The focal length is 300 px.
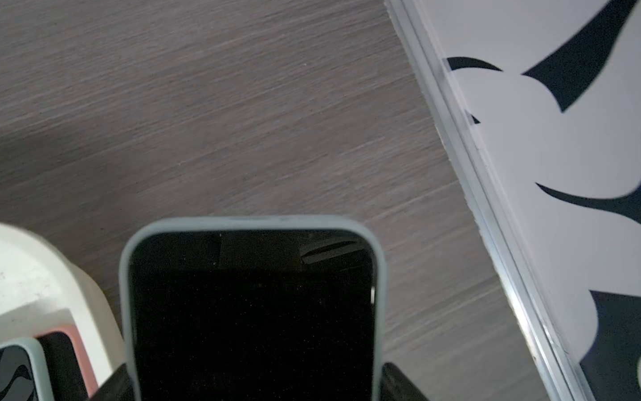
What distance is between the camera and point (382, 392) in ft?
0.31

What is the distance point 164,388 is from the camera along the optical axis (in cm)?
7.8

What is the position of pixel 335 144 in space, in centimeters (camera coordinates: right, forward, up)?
(1.0, 25.7, 4.4)

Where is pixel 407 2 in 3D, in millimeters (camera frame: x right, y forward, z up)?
(77, 301, 172)

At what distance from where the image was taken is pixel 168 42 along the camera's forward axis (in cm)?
23.4

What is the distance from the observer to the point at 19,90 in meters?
0.20

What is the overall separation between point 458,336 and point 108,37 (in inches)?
14.37

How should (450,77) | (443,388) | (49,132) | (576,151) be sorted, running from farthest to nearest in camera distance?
(450,77)
(576,151)
(443,388)
(49,132)

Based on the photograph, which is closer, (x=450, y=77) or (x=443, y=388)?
(x=443, y=388)

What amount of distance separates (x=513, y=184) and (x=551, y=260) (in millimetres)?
73

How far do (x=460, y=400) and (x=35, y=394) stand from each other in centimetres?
29.9

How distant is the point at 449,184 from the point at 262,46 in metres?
0.20

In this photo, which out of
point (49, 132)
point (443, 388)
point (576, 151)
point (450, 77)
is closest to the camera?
point (49, 132)

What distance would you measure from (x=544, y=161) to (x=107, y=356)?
1.184ft

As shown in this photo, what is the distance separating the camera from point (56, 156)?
0.20 m

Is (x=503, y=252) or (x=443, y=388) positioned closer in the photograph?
(x=443, y=388)

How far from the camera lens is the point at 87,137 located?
206 millimetres

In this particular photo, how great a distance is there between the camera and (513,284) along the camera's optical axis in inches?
11.32

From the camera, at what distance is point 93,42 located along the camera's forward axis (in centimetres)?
21.9

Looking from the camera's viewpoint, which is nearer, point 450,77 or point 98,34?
point 98,34

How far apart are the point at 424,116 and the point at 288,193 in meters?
0.14

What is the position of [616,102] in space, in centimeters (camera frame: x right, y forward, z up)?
(20.4, 25.5, 6.5)

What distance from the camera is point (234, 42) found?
248mm
